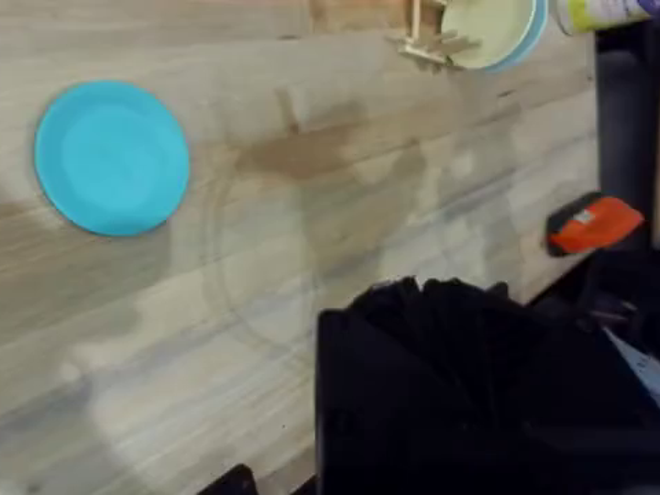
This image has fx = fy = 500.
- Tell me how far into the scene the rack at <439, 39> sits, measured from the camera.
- The camera is 24.3 inches from the rack at <439, 39>.
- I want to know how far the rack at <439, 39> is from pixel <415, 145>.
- That's roughly 5.1 inches.
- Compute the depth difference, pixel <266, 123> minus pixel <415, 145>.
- I'd say -6.1 inches.
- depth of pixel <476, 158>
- Estimated at 28.3 inches.
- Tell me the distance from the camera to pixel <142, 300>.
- Maybe 15.7 inches.
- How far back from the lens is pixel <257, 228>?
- It's roughly 18.5 inches from the lens.
